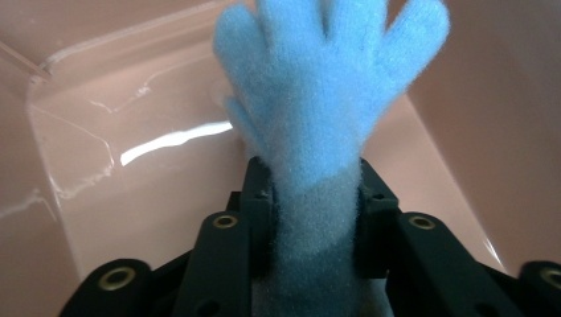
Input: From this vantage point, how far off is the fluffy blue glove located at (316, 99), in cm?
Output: 8.3
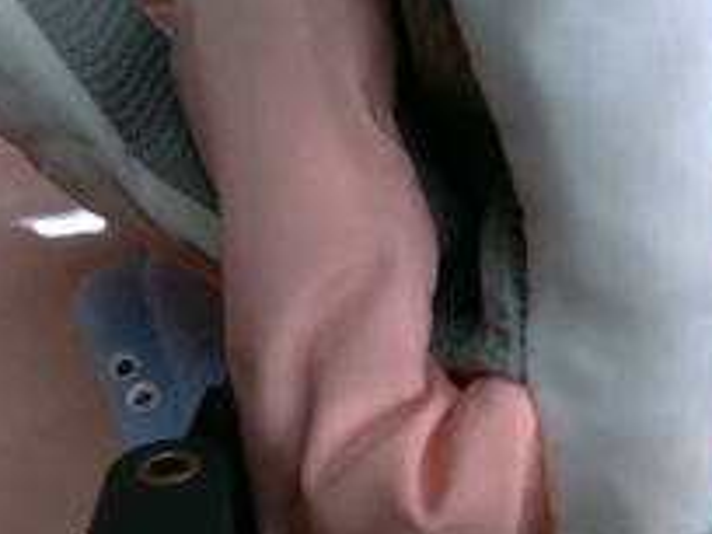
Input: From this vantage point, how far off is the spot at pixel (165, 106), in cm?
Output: 8.4
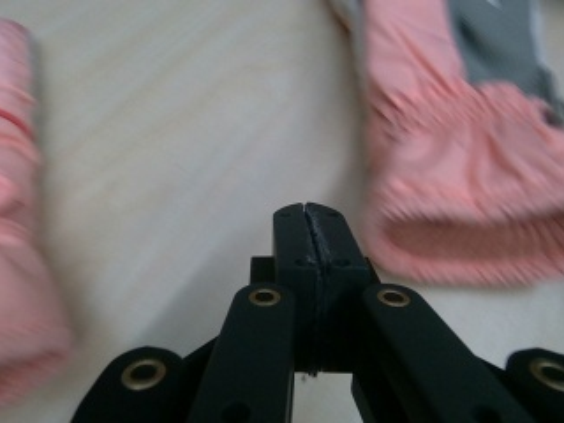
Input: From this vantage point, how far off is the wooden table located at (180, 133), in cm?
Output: 18.5
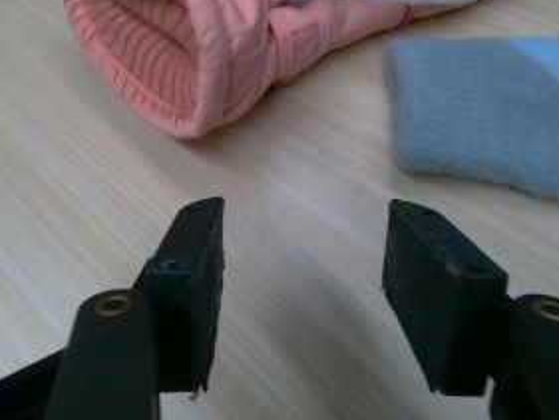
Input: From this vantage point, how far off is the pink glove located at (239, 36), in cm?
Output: 11.6
